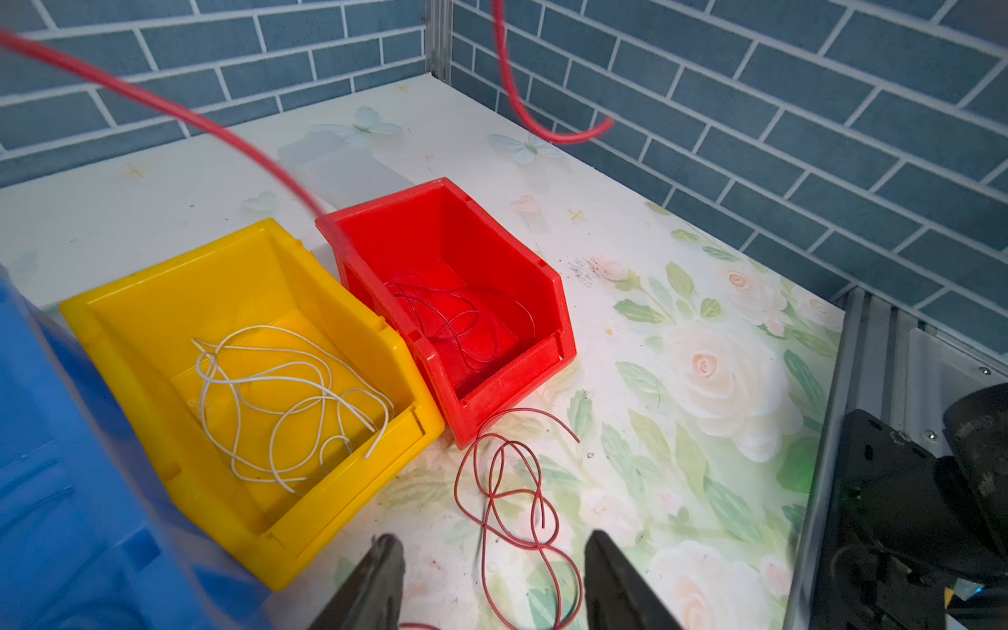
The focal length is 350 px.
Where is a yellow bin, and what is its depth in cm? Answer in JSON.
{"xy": [350, 321], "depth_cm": 22.1}
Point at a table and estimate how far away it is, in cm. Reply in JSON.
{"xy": [681, 284], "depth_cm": 39.4}
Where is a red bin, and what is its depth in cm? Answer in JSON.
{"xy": [549, 305], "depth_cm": 26.4}
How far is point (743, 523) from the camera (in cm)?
25.6
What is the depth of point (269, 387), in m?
0.253
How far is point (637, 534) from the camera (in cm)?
23.9
